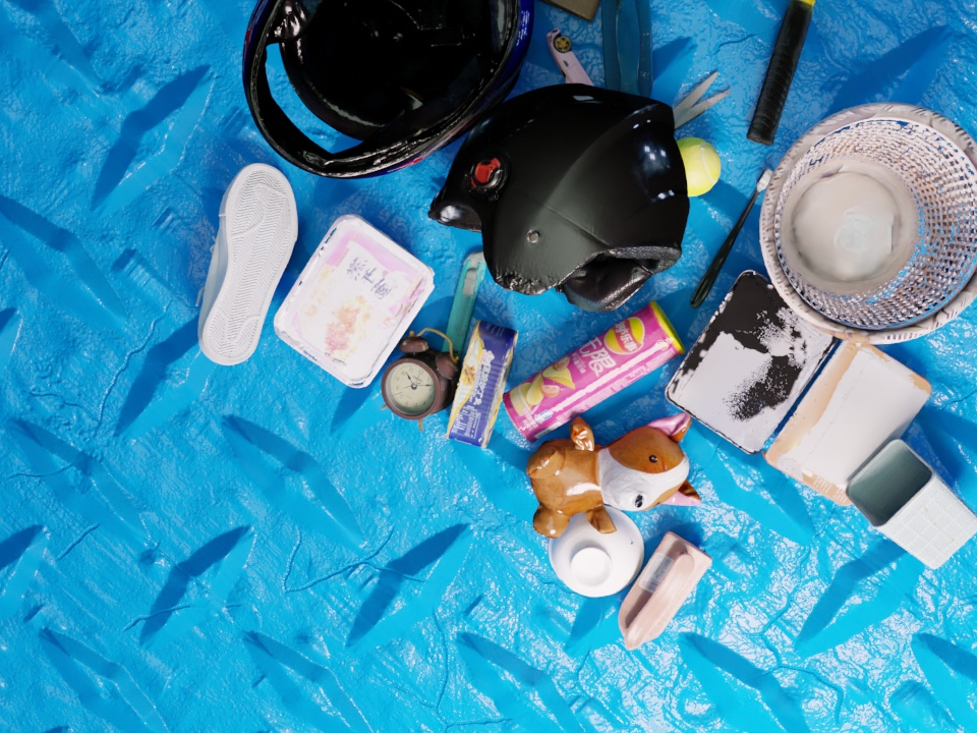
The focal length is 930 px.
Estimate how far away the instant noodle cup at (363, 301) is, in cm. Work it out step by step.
Opposite edges: (394, 240), (312, 362)
Real size ≈ 17.3 cm
Apparent size = √((394 - 312)² + (362 - 240)²) = 147 px
Depth = focal length × real size / apparent size = 930 × 17.3 / 147 = 109.4 cm
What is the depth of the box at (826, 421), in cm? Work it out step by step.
Opposite edges: (712, 316), (900, 437)
Real size ≈ 25.4 cm
Apparent size = √((900 - 712)² + (437 - 316)²) = 224 px
Depth = focal length × real size / apparent size = 930 × 25.4 / 224 = 105.5 cm
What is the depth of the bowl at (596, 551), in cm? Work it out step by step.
Opposite edges: (548, 551), (644, 551)
Real size ≈ 11.6 cm
Apparent size = 644 - 548 = 96 px
Depth = focal length × real size / apparent size = 930 × 11.6 / 96 = 112.4 cm
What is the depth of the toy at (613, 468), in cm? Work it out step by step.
Opposite edges: (526, 470), (688, 470)
Real size ≈ 18.8 cm
Apparent size = 688 - 526 = 162 px
Depth = focal length × real size / apparent size = 930 × 18.8 / 162 = 107.9 cm
